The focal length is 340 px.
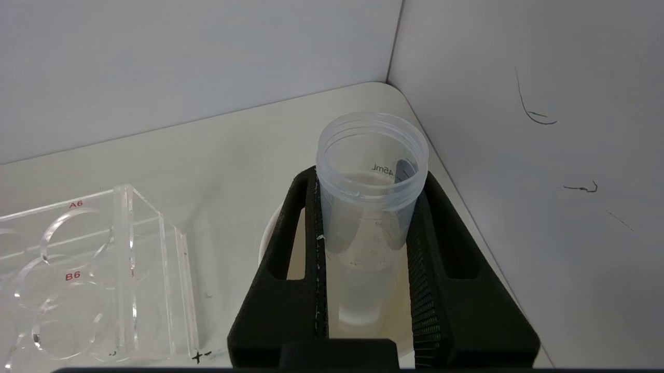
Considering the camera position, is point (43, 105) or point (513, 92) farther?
point (43, 105)

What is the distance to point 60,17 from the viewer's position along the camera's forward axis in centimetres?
18.3

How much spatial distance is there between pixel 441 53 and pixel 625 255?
0.493ft

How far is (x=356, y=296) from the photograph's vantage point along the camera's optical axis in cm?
12.9

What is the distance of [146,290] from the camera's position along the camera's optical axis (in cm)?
18.4

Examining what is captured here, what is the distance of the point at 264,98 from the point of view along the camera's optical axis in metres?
0.282

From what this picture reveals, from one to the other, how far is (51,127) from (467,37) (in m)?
0.286

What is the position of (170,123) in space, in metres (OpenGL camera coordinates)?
(-0.133, 0.055, -0.273)

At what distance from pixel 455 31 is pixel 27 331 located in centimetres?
26.0

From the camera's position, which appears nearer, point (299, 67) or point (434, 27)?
point (434, 27)

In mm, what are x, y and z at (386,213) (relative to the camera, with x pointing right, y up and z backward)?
(16, -7, -102)

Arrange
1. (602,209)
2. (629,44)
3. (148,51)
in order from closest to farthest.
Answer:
1. (629,44)
2. (602,209)
3. (148,51)

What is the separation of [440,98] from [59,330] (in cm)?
24.8

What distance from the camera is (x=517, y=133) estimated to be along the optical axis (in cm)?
17.4

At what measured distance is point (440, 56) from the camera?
221 millimetres

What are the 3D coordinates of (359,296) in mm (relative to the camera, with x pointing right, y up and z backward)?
(10, -40, -128)

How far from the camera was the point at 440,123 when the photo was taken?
0.245 m

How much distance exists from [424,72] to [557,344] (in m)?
0.193

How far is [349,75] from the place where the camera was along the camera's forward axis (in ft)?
0.953

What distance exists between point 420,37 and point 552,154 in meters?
0.128

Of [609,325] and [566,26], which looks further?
[609,325]

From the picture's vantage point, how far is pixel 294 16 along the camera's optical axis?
8.97 inches

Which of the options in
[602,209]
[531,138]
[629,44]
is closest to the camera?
[629,44]
